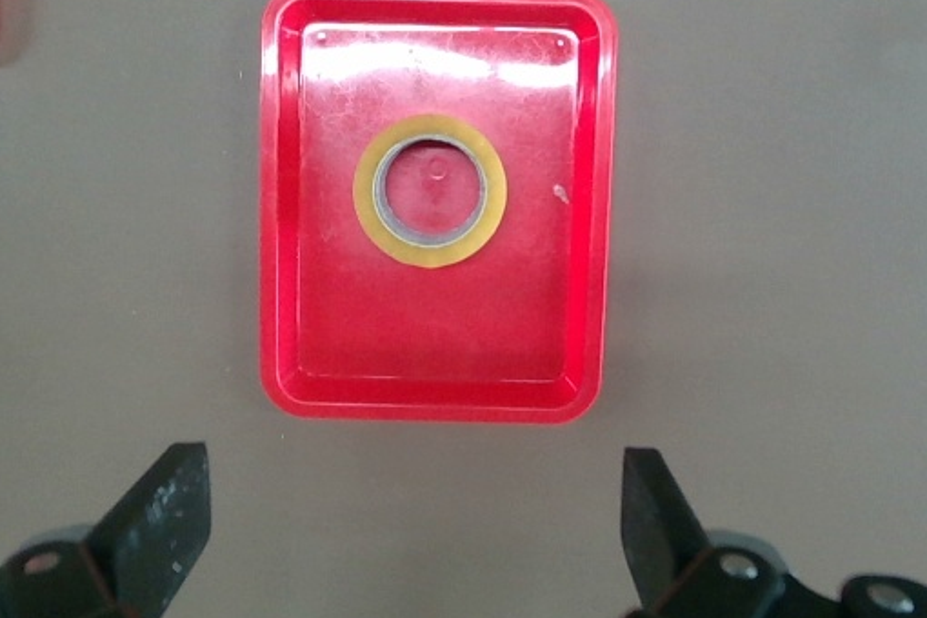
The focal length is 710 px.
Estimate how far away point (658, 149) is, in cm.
55.9
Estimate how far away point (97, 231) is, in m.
0.563
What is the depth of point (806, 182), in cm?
56.2
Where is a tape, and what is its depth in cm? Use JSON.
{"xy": [411, 246], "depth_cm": 51.6}
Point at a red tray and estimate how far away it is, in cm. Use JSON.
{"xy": [418, 324], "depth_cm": 56.9}
